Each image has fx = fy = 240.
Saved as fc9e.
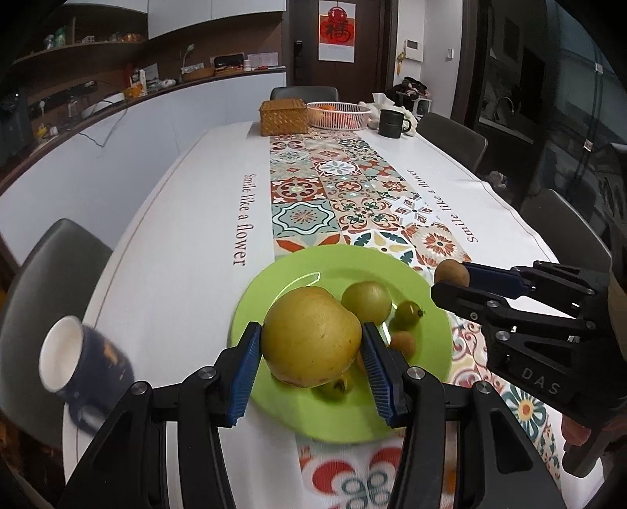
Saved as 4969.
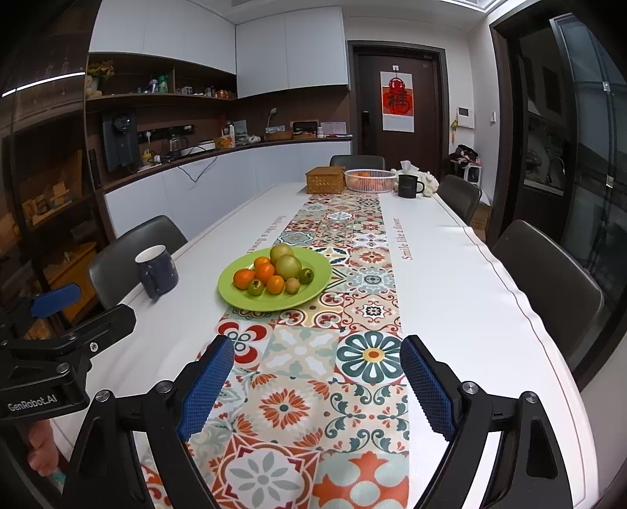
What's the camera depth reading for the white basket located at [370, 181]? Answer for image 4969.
101.1 cm.

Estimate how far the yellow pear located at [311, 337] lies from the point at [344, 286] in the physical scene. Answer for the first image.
18.1 cm.

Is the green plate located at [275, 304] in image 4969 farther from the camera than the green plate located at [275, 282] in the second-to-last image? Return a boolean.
True

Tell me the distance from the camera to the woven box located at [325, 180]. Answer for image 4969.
102.5 cm.

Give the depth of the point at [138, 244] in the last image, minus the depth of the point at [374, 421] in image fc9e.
39.5 cm.

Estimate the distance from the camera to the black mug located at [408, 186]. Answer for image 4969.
94.0 cm.

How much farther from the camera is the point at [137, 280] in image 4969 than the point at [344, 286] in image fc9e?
24.5 cm.

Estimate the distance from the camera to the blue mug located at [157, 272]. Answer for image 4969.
42.1 cm.

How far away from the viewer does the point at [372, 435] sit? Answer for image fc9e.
15.0 cm.

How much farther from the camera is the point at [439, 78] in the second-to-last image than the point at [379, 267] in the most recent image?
83.1 cm.

